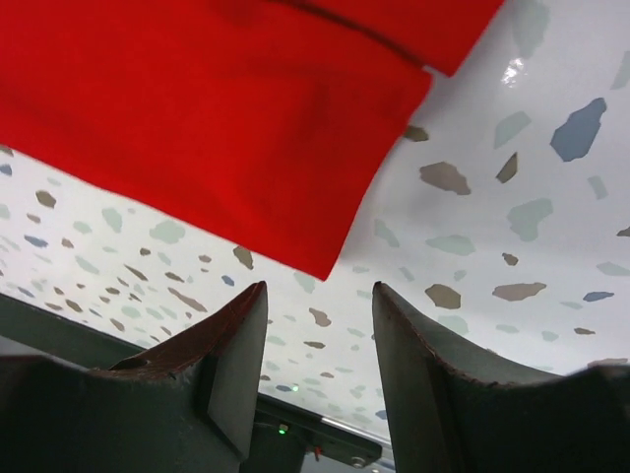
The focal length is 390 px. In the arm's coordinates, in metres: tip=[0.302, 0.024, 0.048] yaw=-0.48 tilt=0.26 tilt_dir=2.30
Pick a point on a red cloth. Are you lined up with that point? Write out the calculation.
Red cloth: pixel (246, 117)
Where the gripper would land: (335, 237)
Error right in the image ≈ -0.035 m
Error up in the image ≈ 0.050 m
Image right, in the arm's axes = (cos(yaw), sin(yaw)) = (cos(-0.48), sin(-0.48)) = (0.887, -0.462)
Image up, in the arm's axes = (-sin(yaw), cos(yaw)) = (0.462, 0.887)
Move = error right × image right + error up × image up = -0.035 × (0.887, -0.462) + 0.050 × (0.462, 0.887) = (-0.008, 0.061) m
New position = tip + move = (0.302, 0.024) + (-0.008, 0.061) = (0.294, 0.085) m
Length of the move = √((-0.008)² + 0.061²) = 0.062 m
Lined up (within 0.02 m)? 0.062 ≥ 0.02, so no
